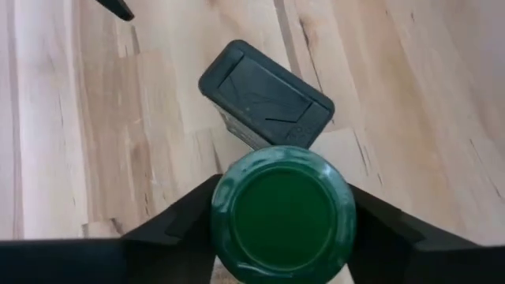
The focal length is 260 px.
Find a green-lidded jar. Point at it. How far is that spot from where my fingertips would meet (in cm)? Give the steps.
Where the fingertips would meet: pixel (278, 188), depth ≈ 10.9 cm
Green-lidded jar: pixel (282, 216), depth ≈ 7.6 cm
Ahead = object depth − fingertip depth = 7.6 − 10.9 = -3.3 cm
Right of the fingertips ≈ -0.2 cm
Down from the fingertips ≈ 0.3 cm
Total distance = √(ahead² + right² + down²) = √((-3.3)² + (-0.2)² + 0.3²) = 3.3 cm
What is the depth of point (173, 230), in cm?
6.1
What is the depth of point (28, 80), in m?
0.212
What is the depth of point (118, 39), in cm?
21.3
